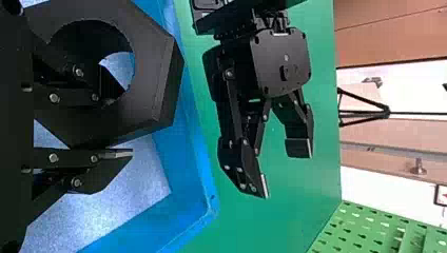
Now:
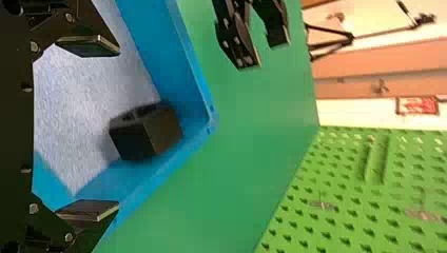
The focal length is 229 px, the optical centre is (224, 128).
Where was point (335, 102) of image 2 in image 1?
[363, 174]
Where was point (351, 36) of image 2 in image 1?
[387, 110]
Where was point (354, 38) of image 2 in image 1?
[391, 113]
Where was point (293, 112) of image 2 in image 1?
[313, 185]
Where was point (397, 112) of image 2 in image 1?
[435, 202]
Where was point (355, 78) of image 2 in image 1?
[389, 150]
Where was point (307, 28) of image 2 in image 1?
[340, 94]
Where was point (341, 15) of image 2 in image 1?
[378, 80]
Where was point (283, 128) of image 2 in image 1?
[298, 202]
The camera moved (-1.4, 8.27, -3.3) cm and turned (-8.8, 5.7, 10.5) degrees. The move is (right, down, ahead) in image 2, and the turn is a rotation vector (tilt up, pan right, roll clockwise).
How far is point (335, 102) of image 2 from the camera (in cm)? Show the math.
Same point in image 1: (363, 174)
Lens distortion: small
Without the rotation = (363, 174) rotated by (8.8, -5.7, -10.5) degrees = (335, 115)
Parallax in y = 115 - 102 = 13 px
Pixels from centre = 115 - 128 = -13 px
Depth = (focal length × move down - pixels from centre × move ahead) / parallax = (229 × 8.27 - (-13) × (-3.3)) / 13 = (1893.83 - 42.9) / 13 = 1850.93 / 13 = 142.4 cm
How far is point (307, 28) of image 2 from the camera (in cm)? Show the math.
Same point in image 1: (340, 94)
Lens distortion: small
Without the rotation = (340, 94) rotated by (8.8, -5.7, -10.5) degrees = (306, 41)
Parallax in y = 41 - 28 = 13 px
Pixels from centre = 41 - 128 = -87 px
Depth = (focal length × move down - pixels from centre × move ahead) / parallax = (229 × 8.27 - (-87) × (-3.3)) / 13 = (1893.83 - 287.1) / 13 = 1606.73 / 13 = 123.6 cm
